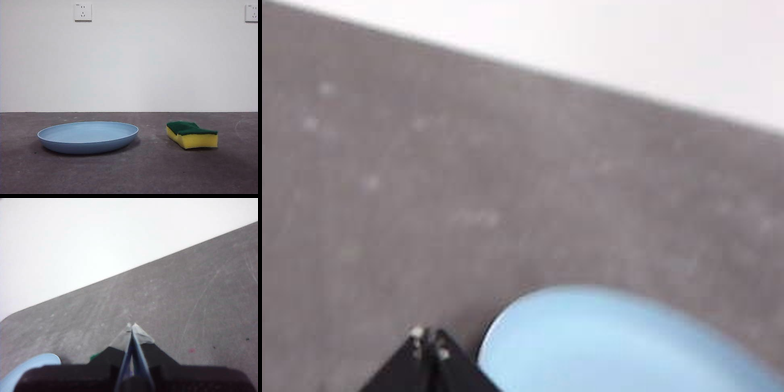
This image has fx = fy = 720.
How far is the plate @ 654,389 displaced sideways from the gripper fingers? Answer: right by 12.2 cm
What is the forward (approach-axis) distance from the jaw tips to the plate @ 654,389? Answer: 21.8 cm
